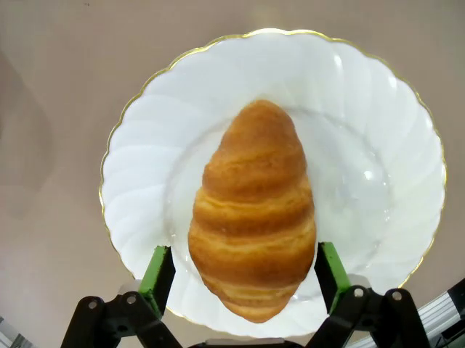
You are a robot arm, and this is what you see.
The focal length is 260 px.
Q: need width of the bread at x=252, y=213
In cm, please. Return JSON.
A: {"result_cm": 6}
Q: Could you estimate how far the white plate at x=362, y=131 is from the camera in cm? Return JSON.
A: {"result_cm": 12}
Q: The bread at x=252, y=213 — depth in cm? Return JSON.
A: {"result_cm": 11}
